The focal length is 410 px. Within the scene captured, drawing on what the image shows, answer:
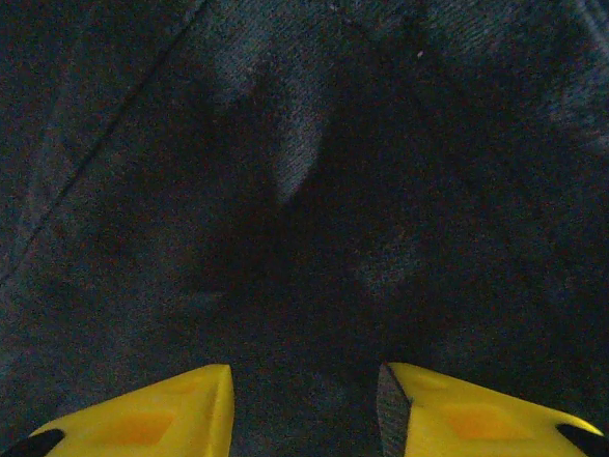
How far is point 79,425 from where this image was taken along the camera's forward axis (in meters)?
0.06

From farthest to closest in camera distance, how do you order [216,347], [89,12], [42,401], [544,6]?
1. [42,401]
2. [216,347]
3. [89,12]
4. [544,6]

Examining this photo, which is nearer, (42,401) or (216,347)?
(216,347)

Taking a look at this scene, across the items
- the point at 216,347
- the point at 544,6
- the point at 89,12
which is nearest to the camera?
the point at 544,6

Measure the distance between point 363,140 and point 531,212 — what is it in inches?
1.22

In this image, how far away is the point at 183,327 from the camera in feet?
0.36

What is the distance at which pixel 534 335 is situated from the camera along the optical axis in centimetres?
7.9

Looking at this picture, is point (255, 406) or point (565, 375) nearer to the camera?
point (565, 375)

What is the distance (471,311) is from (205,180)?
2.35 inches

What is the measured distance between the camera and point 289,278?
0.09m

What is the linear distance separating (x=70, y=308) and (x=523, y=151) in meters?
0.12

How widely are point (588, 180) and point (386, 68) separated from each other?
0.120 feet

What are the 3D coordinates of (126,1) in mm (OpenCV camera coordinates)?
(-32, -41, 73)

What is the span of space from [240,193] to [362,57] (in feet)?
0.12

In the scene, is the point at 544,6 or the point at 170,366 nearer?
the point at 544,6

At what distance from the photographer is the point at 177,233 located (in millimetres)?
93

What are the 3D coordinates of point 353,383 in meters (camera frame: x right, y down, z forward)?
(0.012, 0.038, 0.099)

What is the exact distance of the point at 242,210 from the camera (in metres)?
0.09

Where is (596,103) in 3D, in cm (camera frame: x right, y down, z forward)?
(4.2, -1.8, 5.9)

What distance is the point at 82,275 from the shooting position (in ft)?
0.35

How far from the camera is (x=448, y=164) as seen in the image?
70mm

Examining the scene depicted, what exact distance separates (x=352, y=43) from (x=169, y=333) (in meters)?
0.09

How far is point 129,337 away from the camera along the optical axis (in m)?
0.12
